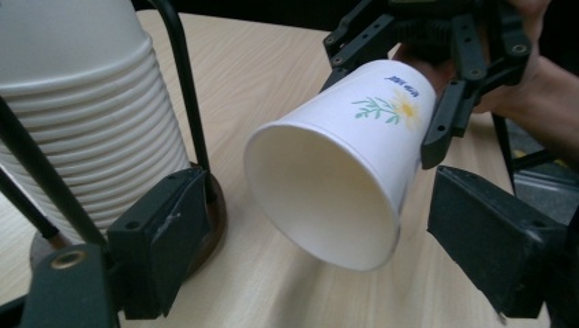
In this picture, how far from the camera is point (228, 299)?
about 15.4 cm
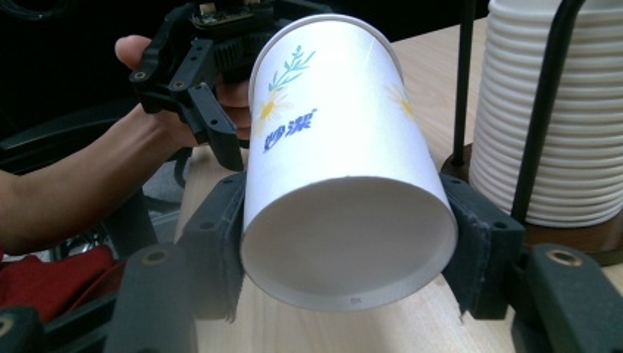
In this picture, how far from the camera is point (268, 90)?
about 8.8 cm
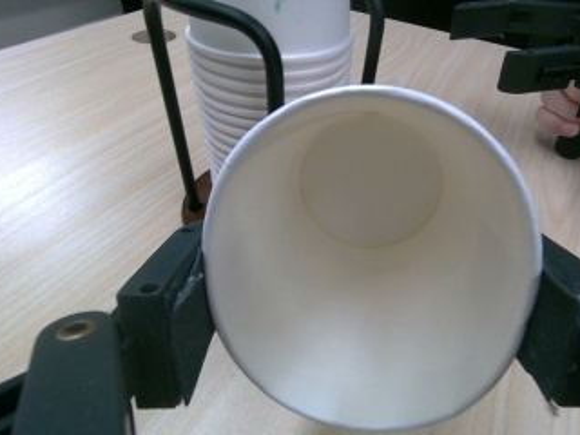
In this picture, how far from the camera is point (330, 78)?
about 16.2 cm
